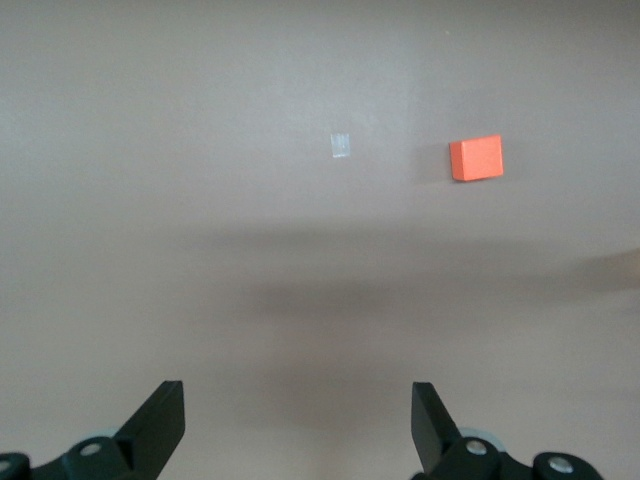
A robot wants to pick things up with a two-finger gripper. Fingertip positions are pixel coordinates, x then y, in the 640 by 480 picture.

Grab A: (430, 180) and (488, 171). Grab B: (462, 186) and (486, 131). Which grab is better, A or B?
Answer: B

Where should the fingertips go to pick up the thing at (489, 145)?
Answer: [[463, 188], [482, 128]]

